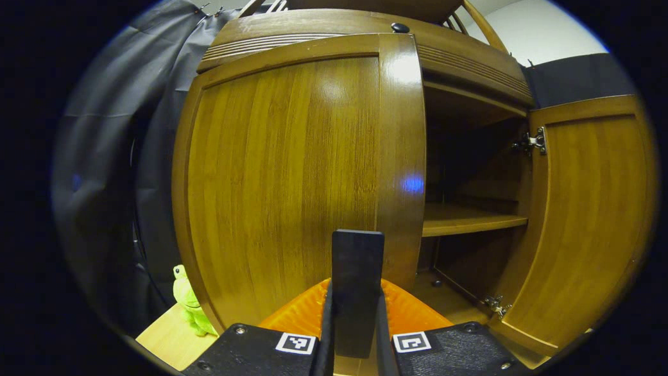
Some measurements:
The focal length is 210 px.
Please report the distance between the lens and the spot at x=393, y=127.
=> 12.3 cm or so.
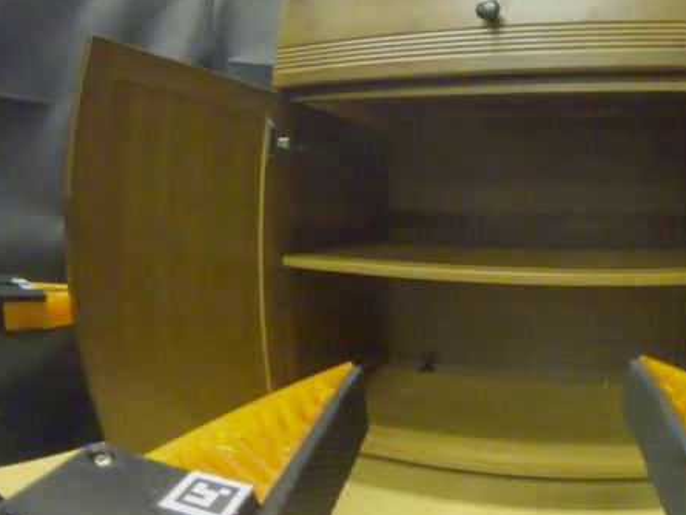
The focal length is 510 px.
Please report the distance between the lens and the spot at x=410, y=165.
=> 100.5 cm or so.
